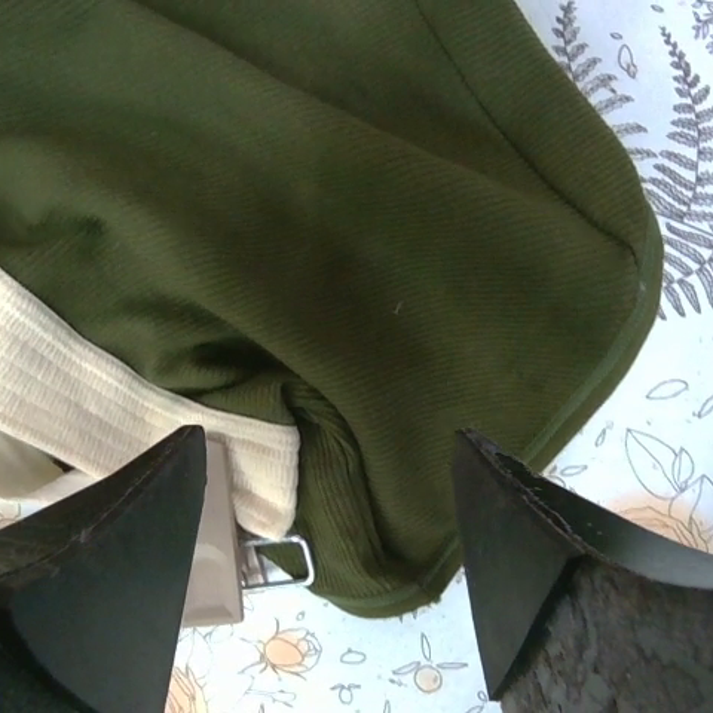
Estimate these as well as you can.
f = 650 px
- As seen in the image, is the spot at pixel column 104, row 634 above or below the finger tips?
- Below
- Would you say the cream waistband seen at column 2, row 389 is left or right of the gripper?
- Left
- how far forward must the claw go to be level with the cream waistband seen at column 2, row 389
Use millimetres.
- 28 millimetres
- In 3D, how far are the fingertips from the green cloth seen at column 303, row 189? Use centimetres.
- 7.7 centimetres
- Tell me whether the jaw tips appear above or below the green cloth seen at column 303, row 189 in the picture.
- Below
